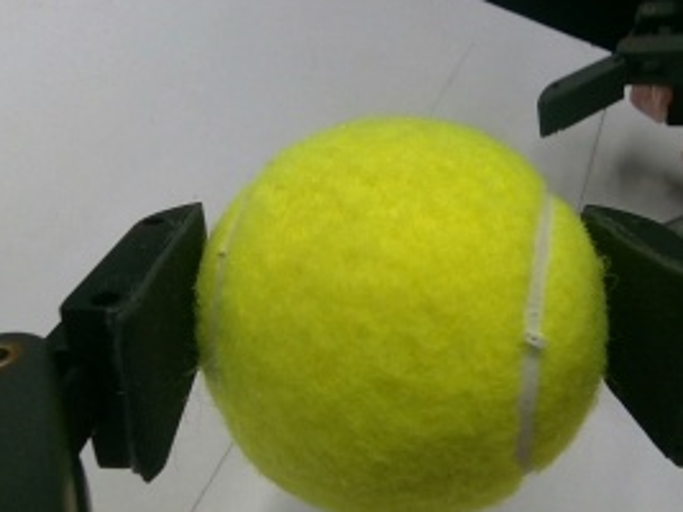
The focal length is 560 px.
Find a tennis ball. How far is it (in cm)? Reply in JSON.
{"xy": [402, 323], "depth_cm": 6.0}
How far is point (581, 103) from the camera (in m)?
0.250
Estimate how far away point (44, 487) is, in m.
0.052
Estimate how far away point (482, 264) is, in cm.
6.1
